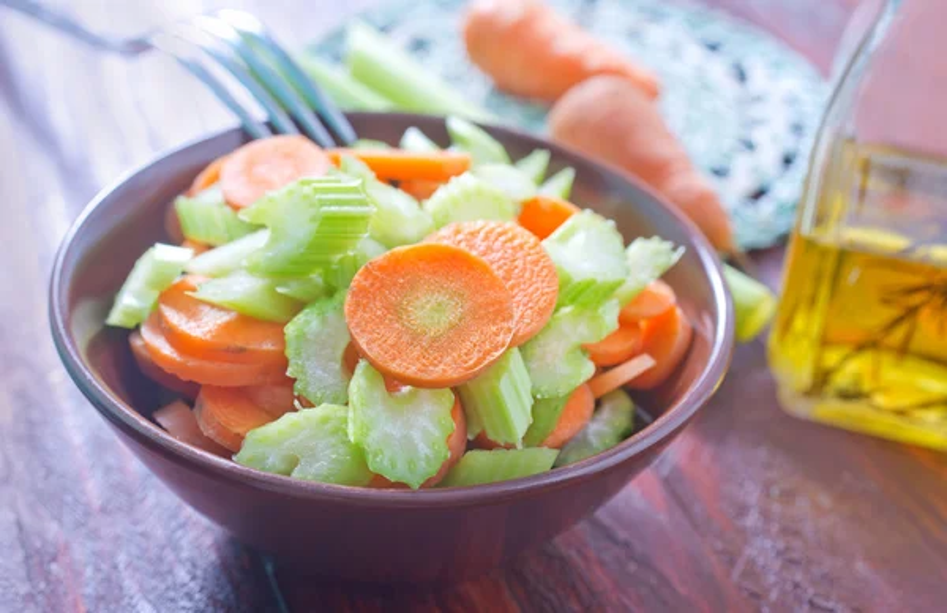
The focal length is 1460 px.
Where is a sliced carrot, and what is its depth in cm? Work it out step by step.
Position in the image: (430, 315)
Edges: (346, 304), (513, 326)
Apparent size = √((513 - 346)² + (326 - 304)²) = 168 px
Physical size ≈ 3.6 cm
Distance = focal length × physical size / apparent size = 1460 × 3.6 / 168 = 31.3 cm
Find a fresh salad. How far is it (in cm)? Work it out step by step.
Position in the image: (396, 312)
Edges: (117, 302), (690, 326)
Apparent size = √((690 - 117)² + (326 - 302)²) = 574 px
Physical size ≈ 12.6 cm
Distance = focal length × physical size / apparent size = 1460 × 12.6 / 574 = 32.0 cm
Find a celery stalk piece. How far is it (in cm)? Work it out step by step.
Position in the image: (403, 76)
Edges: (346, 41), (483, 120)
Apparent size = √((483 - 346)² + (120 - 41)²) = 158 px
Physical size ≈ 5.6 cm
Distance = focal length × physical size / apparent size = 1460 × 5.6 / 158 = 51.7 cm
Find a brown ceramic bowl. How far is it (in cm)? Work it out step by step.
Position in the image: (371, 512)
Edges: (63, 361), (684, 422)
Apparent size = √((684 - 63)² + (422 - 361)²) = 624 px
Physical size ≈ 13.0 cm
Distance = focal length × physical size / apparent size = 1460 × 13.0 / 624 = 30.4 cm
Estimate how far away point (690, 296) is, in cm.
36.2
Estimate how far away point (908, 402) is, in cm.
40.7
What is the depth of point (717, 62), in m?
0.578
